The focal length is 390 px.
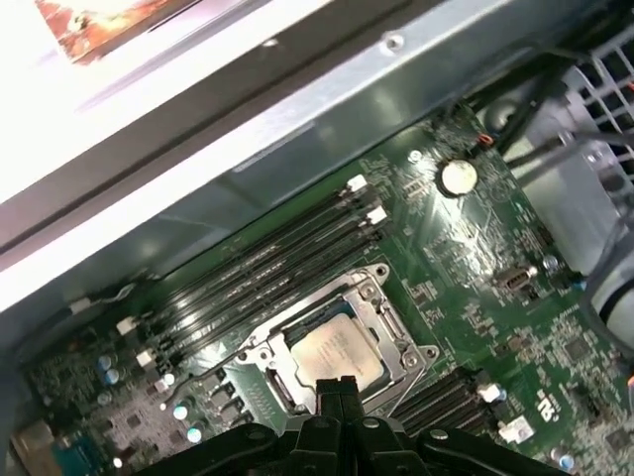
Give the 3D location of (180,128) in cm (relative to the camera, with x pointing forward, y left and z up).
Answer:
(7.8, 2.7, 2.3)

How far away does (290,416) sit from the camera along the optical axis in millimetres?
221

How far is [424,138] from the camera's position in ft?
0.76

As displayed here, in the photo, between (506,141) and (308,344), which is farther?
(506,141)

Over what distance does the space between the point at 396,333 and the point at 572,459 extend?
128 mm

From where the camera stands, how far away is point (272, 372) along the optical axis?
22.5 centimetres

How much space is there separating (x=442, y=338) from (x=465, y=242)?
5.8cm

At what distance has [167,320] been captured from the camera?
22.5cm

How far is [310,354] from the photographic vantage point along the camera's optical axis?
220mm

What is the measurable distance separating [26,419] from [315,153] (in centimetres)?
20.8

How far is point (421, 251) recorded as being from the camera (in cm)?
22.9

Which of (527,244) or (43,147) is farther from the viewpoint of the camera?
(43,147)

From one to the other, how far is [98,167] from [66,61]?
23.1 cm

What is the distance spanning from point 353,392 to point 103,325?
0.16m

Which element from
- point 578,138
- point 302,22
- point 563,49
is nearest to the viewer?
point 302,22

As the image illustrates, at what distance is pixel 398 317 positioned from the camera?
22.3 cm

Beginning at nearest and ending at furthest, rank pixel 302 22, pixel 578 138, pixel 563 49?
pixel 302 22 → pixel 563 49 → pixel 578 138

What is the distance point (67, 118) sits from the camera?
252 millimetres

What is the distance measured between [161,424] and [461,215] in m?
0.21

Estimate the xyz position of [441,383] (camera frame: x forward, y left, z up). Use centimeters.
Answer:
(22.5, -7.3, -8.1)

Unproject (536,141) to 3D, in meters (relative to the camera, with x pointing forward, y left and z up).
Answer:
(0.247, -0.140, 0.064)

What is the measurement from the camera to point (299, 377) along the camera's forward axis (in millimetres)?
220
